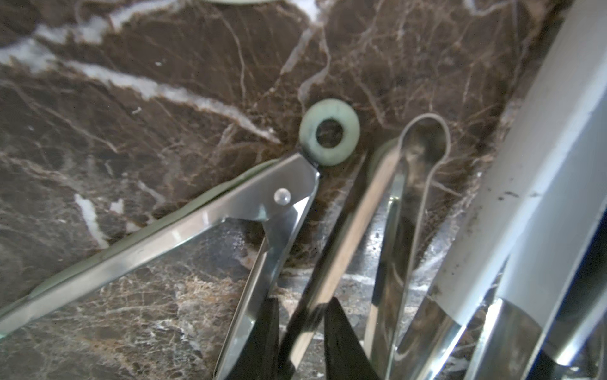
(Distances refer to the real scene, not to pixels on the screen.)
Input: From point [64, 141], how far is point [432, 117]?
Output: 148 mm
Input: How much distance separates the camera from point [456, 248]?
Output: 92 mm
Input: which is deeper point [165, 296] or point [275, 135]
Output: point [165, 296]
